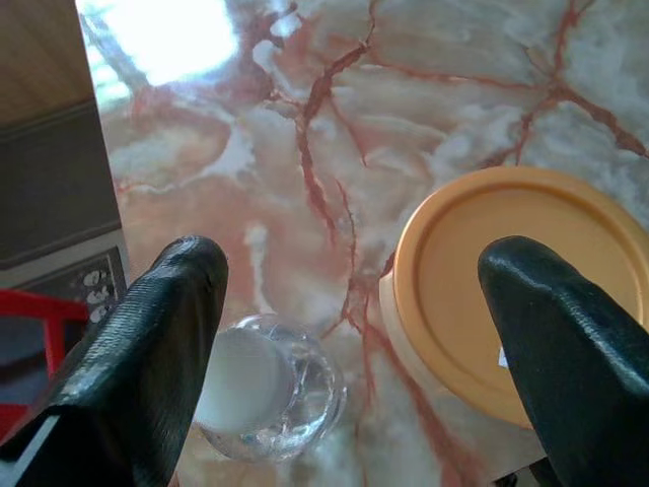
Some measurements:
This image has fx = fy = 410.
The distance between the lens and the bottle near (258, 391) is 10.4 cm.
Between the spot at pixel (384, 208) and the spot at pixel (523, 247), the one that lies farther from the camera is the spot at pixel (384, 208).
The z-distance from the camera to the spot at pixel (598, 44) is 31.3 cm.
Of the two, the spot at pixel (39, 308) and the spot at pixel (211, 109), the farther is the spot at pixel (39, 308).
